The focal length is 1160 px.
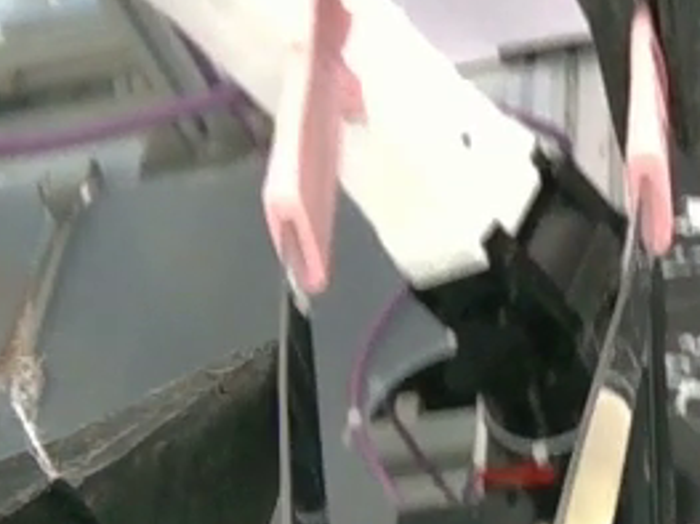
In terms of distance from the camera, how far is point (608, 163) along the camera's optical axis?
69.4cm

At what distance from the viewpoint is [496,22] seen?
0.783 m

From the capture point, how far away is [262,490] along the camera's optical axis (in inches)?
5.94

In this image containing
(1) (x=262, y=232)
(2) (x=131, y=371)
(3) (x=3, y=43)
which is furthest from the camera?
(3) (x=3, y=43)

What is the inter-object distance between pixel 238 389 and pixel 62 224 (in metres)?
0.718

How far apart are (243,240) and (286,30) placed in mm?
352

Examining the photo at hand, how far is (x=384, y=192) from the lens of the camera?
1.514 ft

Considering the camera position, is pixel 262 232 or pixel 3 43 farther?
pixel 3 43

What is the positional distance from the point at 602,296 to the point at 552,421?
0.076 meters

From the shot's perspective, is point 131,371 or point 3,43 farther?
point 3,43

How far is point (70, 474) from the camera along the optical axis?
4.24 inches

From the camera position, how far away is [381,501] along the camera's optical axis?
0.580m

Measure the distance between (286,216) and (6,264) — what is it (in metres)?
0.682

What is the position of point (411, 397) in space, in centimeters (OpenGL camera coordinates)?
(3.3, -7.1, -61.8)

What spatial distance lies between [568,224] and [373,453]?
18.7cm

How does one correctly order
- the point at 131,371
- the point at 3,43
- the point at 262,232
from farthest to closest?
the point at 3,43, the point at 262,232, the point at 131,371

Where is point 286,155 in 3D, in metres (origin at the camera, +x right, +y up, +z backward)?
(-0.009, 0.017, -0.194)

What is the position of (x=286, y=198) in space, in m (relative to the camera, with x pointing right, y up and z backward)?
(-0.009, 0.010, -0.186)

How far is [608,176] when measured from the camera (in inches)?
27.03

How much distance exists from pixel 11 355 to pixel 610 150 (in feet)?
1.238

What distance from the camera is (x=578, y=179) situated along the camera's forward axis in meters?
0.484

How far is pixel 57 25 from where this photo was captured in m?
0.983
